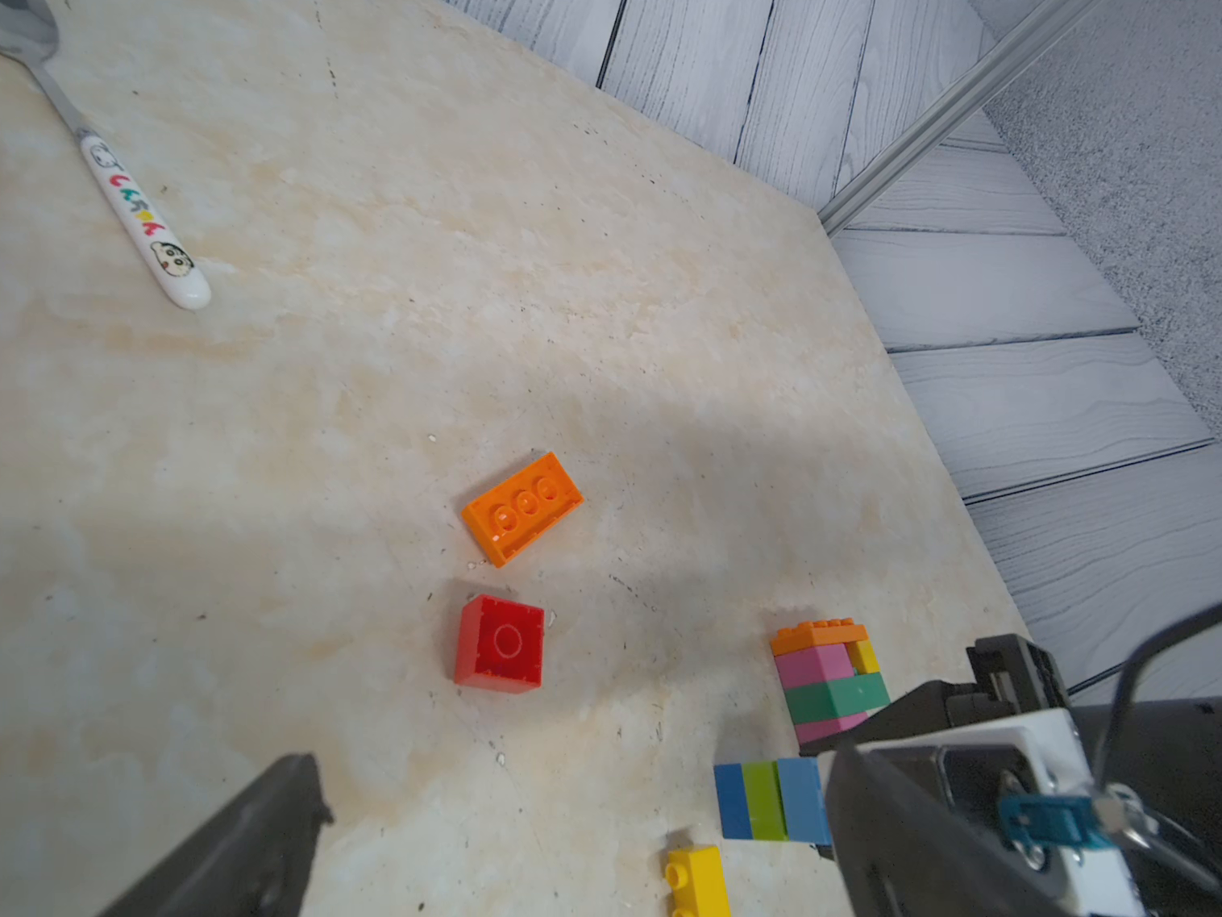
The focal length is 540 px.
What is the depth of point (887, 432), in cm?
60.7
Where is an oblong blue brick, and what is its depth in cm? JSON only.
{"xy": [729, 772], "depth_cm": 27.4}
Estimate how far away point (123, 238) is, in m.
0.227
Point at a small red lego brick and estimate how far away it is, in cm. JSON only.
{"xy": [504, 627], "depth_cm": 22.8}
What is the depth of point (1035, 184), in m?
0.655
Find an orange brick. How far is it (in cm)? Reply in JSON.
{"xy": [514, 513], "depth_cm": 26.5}
